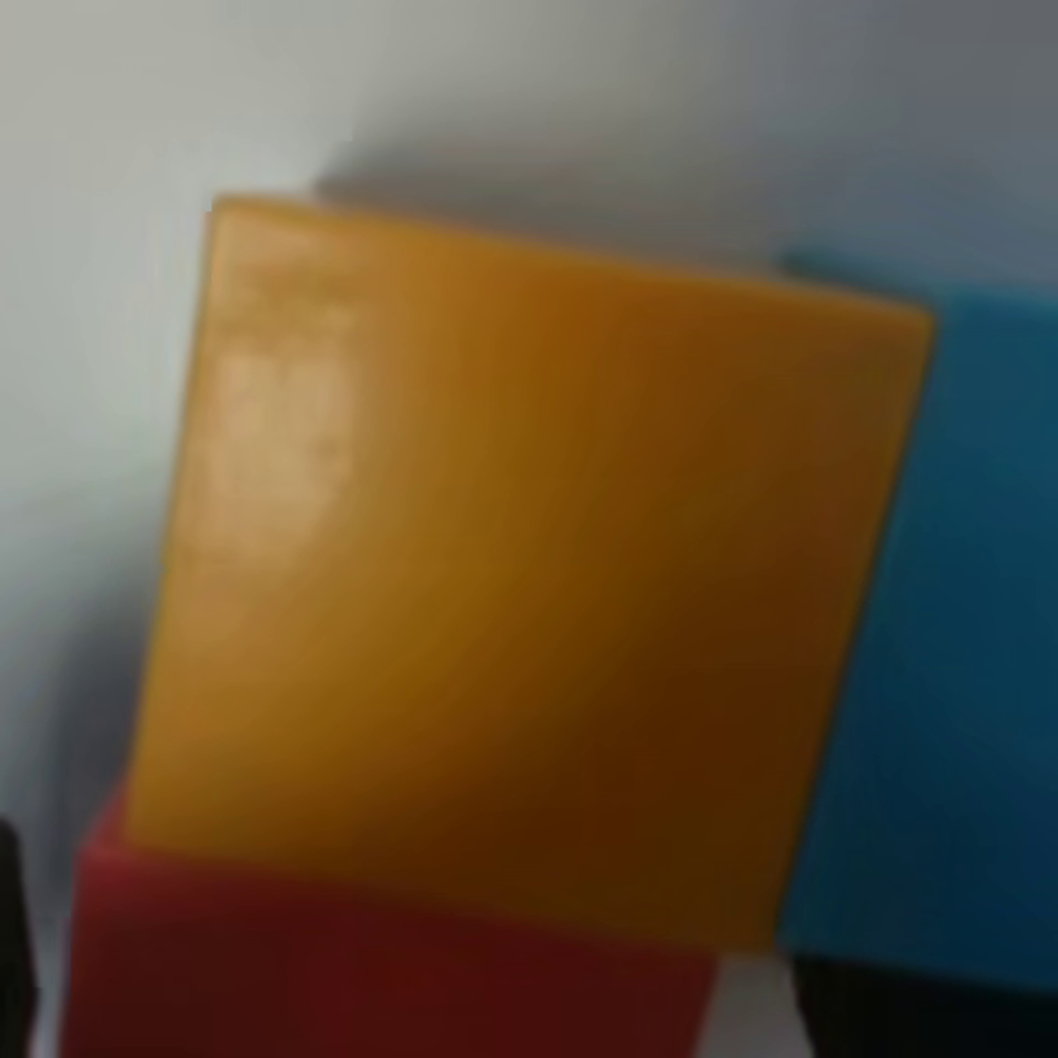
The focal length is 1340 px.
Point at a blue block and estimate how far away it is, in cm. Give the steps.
Location: (951, 662)
Edge pixels: (916, 968), (1017, 297)
Size in pixels = sqrt((1017 - 916)^2 + (968 - 297)^2) = 679 px
Physical size ≈ 4.2 cm
Depth = focal length * physical size / size in pixels = 1340 * 4.2 / 679 = 8.3 cm
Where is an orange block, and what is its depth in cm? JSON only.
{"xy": [519, 574], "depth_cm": 8.1}
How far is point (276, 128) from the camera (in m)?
0.115
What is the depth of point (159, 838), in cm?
8.8
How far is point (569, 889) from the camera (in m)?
0.086
